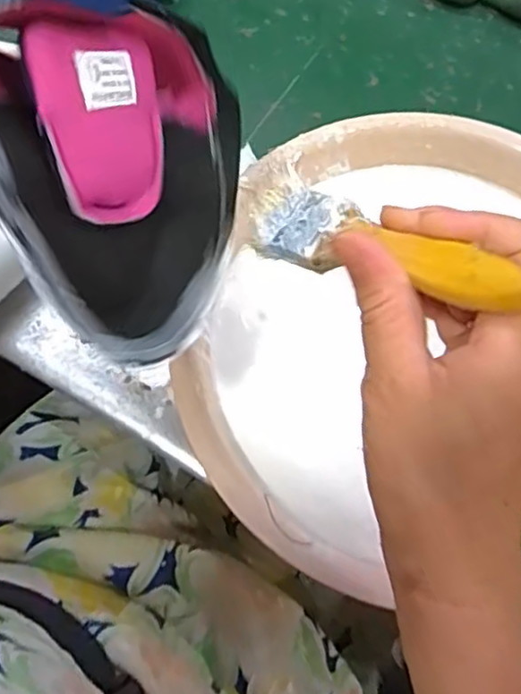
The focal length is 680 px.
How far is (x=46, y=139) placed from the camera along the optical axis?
26.9 centimetres

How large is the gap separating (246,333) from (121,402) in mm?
129

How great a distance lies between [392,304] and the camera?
0.777 ft

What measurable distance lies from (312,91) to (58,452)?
41.9cm

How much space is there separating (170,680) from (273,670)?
3.14 inches

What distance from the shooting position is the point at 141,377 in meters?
0.540

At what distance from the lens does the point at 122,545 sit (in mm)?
492

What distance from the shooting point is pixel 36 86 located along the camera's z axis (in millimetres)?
263

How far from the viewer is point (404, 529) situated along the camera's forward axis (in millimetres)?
238

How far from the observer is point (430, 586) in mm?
237

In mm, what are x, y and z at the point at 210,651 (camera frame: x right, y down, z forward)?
(-33, 196, 497)

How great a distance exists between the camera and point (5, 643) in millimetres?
342

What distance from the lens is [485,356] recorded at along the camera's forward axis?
8.48 inches

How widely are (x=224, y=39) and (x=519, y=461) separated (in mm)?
614

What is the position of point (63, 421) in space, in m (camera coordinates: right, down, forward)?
(-0.163, 0.054, 0.580)

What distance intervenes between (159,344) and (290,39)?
0.499 m

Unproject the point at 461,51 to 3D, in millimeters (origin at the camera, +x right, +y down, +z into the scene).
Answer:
(215, -319, 673)
